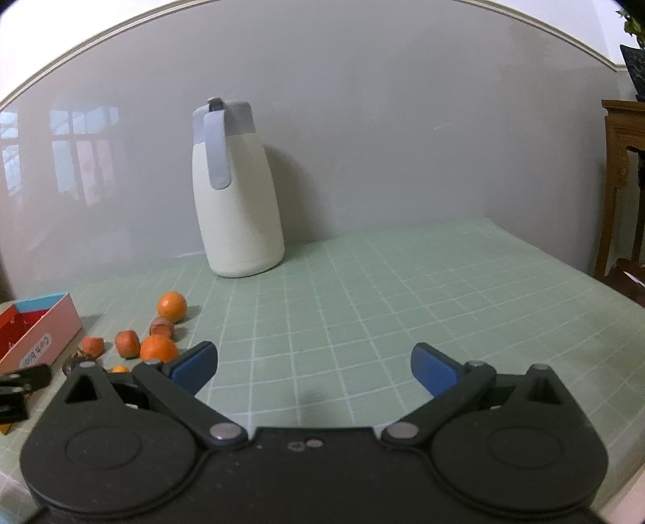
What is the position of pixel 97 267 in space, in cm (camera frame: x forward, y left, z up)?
(53.4, 48.5, 1.6)

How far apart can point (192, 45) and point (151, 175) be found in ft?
0.873

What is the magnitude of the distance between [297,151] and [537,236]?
62.2 centimetres

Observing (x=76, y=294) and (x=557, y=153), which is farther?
(x=557, y=153)

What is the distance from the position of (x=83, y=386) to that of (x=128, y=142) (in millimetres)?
563

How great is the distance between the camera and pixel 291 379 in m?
0.237

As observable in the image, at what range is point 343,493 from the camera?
0.131 ft

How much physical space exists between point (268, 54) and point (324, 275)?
1.340 ft

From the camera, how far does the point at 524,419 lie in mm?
51

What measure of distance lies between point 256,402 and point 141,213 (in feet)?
1.544

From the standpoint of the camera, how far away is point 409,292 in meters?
0.344

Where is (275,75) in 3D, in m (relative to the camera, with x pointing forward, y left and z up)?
(0.443, 0.074, 0.352)

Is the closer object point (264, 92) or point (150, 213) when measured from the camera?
point (264, 92)

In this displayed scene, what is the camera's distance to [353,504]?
0.123 feet

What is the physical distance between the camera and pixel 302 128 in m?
0.485

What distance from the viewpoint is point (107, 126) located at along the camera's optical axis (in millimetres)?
431

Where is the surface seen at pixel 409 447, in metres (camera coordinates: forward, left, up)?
(0.051, -0.019, -0.035)

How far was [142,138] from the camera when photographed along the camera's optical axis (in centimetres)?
45.4

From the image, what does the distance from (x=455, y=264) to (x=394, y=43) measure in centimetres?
43.3

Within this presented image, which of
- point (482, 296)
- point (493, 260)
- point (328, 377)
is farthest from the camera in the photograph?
point (493, 260)

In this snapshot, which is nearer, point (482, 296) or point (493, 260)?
point (482, 296)

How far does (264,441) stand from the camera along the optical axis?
0.053m

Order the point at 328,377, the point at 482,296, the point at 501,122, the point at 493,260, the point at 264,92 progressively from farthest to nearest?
the point at 501,122
the point at 264,92
the point at 493,260
the point at 482,296
the point at 328,377
